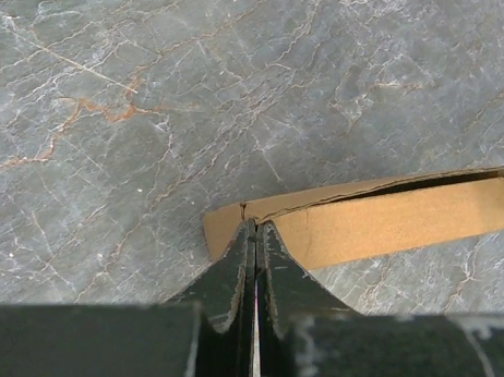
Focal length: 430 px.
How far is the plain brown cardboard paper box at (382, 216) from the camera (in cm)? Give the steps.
Actual size ≈ 2.9 cm
Edge pixels: (375, 180), (389, 252)
Apparent size = sqrt((389 - 375)^2 + (252 - 180)^2) = 73 px
Depth = focal length * actual size / apparent size = 430 * 2.9 / 73 = 17.1 cm
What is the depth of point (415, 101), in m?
0.294
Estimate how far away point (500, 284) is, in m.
0.277
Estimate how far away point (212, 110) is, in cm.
25.4
